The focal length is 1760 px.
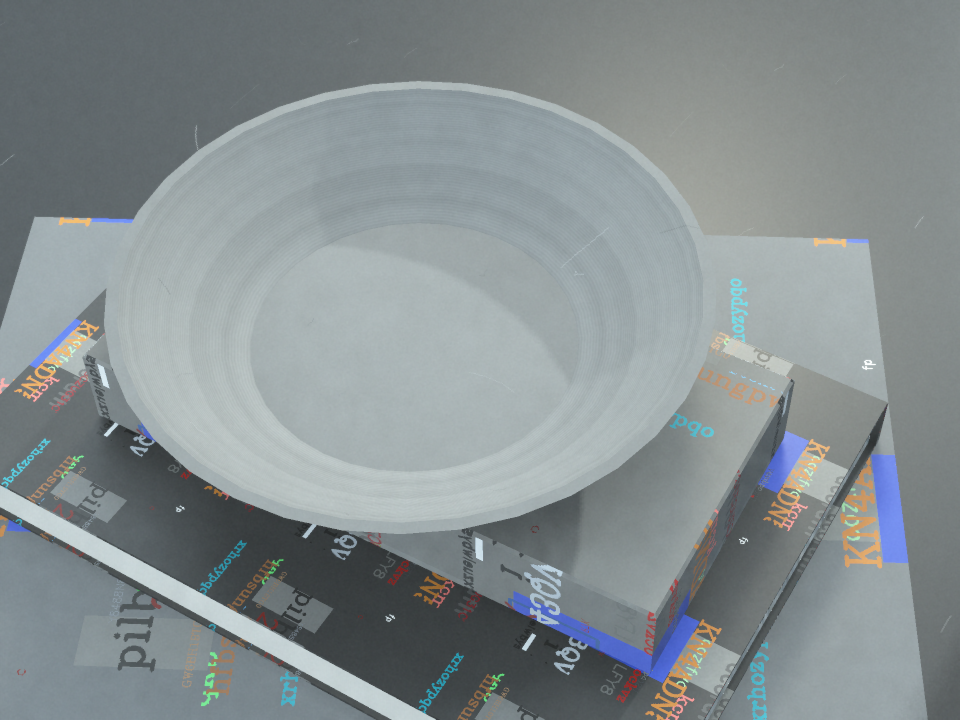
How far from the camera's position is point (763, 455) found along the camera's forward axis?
1.417ft

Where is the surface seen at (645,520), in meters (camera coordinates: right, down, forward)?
(0.038, 0.037, 0.404)

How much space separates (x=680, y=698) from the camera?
0.40m

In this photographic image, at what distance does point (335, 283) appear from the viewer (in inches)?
17.65

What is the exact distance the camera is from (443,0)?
2.097 feet

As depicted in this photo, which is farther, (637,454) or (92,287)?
(92,287)

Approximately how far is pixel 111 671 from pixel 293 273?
10.9 cm

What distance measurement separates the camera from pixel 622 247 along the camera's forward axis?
0.44 meters

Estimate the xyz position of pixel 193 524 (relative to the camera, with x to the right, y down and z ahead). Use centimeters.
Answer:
(-7.1, 4.1, 43.6)

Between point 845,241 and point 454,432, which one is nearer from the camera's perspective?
point 454,432

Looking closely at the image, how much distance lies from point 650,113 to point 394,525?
0.27 m

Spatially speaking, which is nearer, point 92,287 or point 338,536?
point 338,536

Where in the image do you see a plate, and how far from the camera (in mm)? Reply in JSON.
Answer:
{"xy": [410, 307], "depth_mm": 443}

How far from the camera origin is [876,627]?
0.43m

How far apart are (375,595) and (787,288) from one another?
162mm

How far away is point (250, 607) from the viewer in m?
0.42

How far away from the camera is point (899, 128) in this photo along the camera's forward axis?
1.940 feet

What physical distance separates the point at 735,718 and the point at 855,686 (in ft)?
0.10
